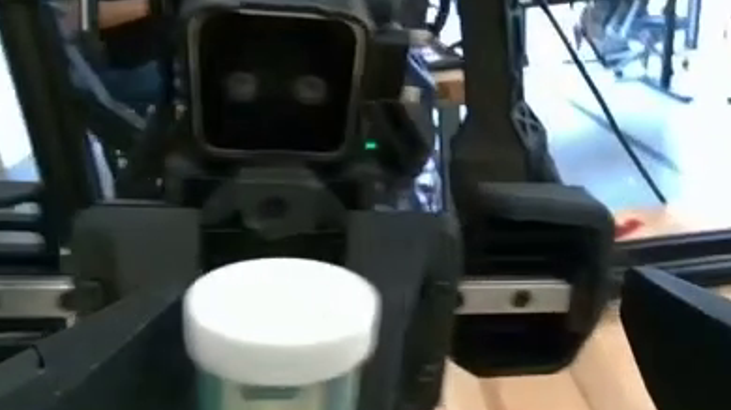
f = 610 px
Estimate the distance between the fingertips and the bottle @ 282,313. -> roughly 0.037 meters
